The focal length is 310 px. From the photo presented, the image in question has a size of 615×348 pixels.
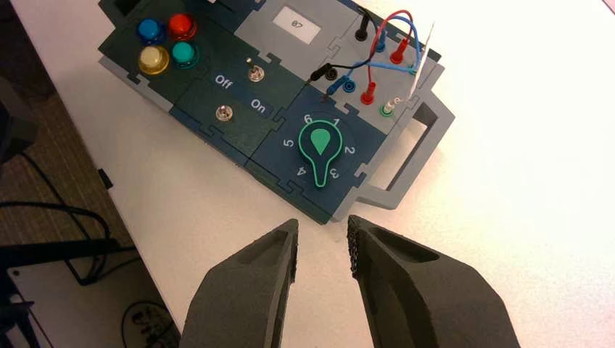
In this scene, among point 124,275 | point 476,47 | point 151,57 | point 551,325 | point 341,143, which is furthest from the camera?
point 124,275

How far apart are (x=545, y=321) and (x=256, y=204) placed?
1.227 feet

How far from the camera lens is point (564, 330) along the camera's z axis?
36.2 cm

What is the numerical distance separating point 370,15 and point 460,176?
8.89 inches

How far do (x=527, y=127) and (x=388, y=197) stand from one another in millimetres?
251

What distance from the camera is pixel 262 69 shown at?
32.6cm

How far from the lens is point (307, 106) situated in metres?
0.319

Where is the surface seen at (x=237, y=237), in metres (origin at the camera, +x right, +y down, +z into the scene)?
(-0.081, 0.077, 0.383)

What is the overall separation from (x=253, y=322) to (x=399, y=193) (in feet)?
0.845

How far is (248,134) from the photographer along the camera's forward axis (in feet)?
1.031

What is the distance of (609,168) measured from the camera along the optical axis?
394 millimetres

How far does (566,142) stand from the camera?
40.1 centimetres

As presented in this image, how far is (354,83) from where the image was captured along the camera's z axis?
1.046 ft

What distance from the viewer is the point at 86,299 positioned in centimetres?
53.6

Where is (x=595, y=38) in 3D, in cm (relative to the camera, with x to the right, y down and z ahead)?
(40.4, -19.1, 42.5)

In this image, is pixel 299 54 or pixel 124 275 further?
pixel 124 275

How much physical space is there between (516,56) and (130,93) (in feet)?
1.745

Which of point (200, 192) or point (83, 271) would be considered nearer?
point (200, 192)

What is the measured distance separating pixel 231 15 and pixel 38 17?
12.48 inches

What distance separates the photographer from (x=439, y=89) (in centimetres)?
41.4

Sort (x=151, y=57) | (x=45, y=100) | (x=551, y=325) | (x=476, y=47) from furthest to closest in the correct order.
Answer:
(x=45, y=100)
(x=476, y=47)
(x=551, y=325)
(x=151, y=57)

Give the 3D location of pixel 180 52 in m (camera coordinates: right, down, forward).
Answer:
(-0.128, -0.129, 0.321)

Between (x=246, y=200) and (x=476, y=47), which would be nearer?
(x=246, y=200)
